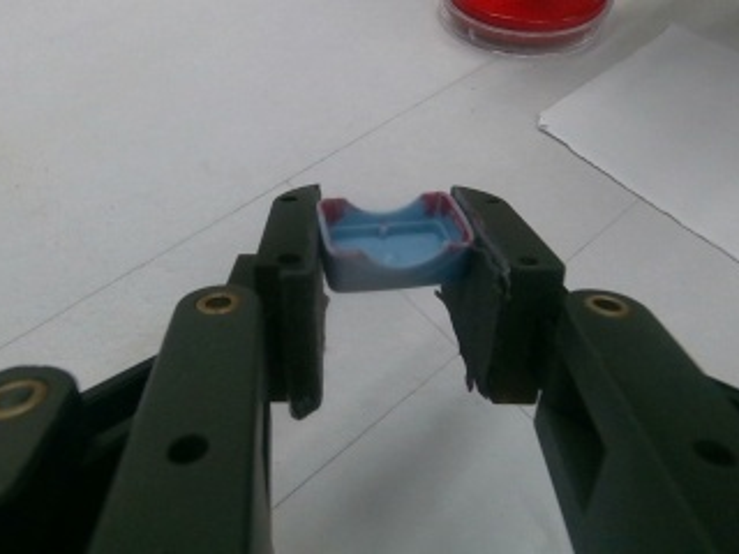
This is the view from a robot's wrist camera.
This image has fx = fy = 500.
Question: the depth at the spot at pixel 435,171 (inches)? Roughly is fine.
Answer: 8 in

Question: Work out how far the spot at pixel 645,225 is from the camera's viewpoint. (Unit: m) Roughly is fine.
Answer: 0.18 m

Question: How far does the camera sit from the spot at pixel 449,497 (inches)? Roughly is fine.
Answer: 5 in

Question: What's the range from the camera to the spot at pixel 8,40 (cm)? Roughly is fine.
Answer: 25 cm

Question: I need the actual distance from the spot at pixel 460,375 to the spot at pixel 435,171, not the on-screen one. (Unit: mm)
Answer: 82 mm

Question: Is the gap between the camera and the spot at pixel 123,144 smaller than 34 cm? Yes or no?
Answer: Yes

